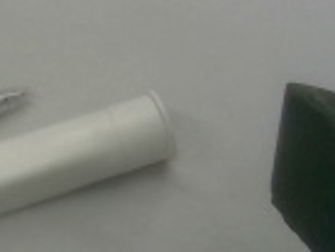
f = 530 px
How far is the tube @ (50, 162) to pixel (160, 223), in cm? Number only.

4.4

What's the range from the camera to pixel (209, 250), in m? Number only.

0.186

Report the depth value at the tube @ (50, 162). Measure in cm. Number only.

17.9

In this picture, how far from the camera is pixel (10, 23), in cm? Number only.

25.1

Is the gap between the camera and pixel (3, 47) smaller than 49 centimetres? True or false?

True

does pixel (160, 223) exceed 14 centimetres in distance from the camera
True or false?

True

